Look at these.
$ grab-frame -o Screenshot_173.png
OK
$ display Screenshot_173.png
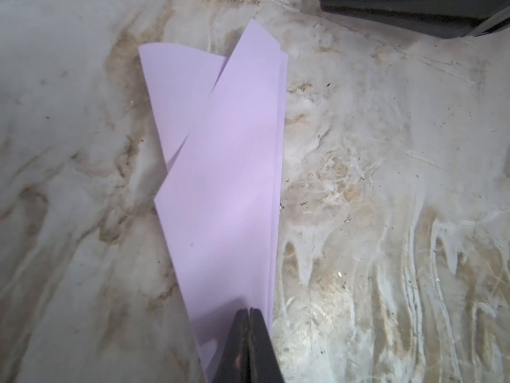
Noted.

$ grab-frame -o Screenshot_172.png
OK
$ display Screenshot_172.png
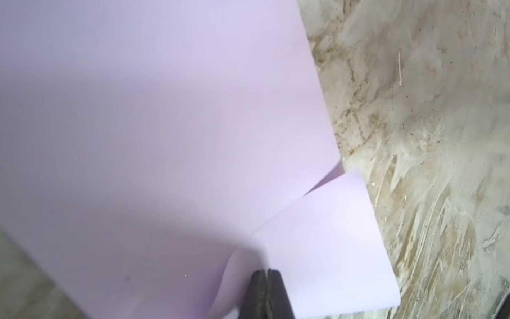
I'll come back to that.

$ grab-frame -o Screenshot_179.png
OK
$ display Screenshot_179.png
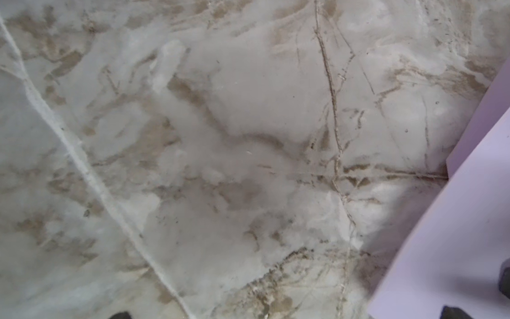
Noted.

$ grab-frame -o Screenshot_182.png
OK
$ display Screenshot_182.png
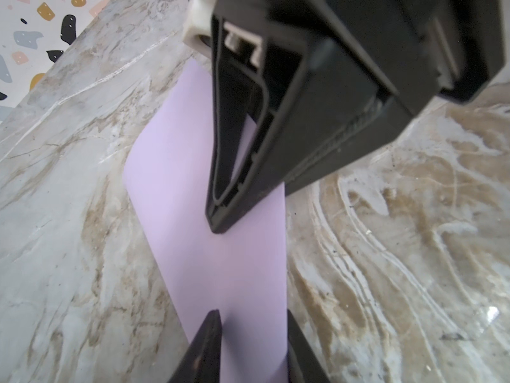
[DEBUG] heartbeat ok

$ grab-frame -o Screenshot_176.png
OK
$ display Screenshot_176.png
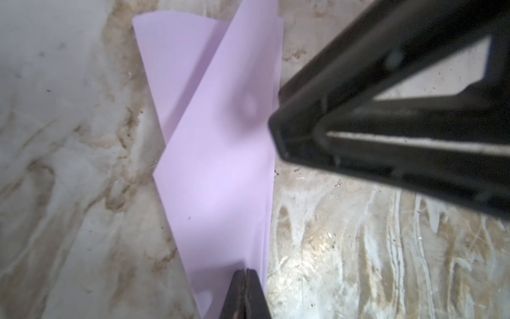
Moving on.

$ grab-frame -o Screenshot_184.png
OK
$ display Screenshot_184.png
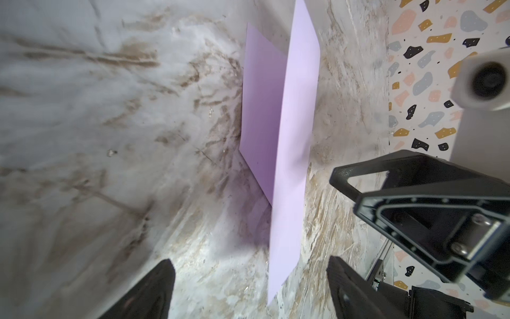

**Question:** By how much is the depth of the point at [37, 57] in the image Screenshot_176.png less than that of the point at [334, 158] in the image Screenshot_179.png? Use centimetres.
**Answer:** 8.5cm

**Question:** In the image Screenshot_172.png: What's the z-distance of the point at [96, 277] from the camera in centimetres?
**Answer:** 7.0cm

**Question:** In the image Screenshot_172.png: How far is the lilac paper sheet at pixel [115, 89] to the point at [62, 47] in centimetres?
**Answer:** 1.3cm

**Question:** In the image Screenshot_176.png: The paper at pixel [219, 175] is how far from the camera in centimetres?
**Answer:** 10.0cm

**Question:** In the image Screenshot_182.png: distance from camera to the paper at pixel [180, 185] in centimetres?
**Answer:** 13.6cm

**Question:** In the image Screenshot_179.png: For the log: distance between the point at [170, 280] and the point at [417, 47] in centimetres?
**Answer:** 19.6cm

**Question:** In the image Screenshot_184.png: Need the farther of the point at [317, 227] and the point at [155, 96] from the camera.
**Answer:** the point at [317, 227]

